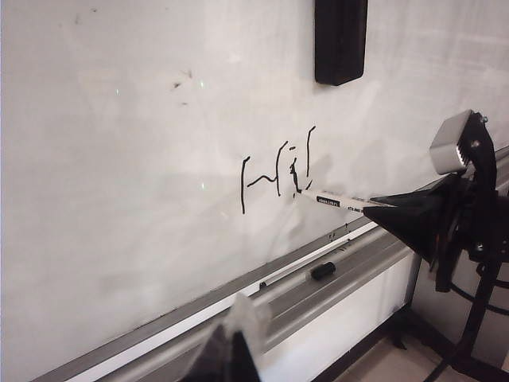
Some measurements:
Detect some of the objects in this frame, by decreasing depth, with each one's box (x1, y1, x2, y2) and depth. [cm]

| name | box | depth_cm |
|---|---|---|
| black whiteboard eraser | [310, 262, 336, 281] | 48.6 |
| black whiteboard eraser | [315, 0, 367, 86] | 34.3 |
| whiteboard | [2, 0, 509, 381] | 29.1 |

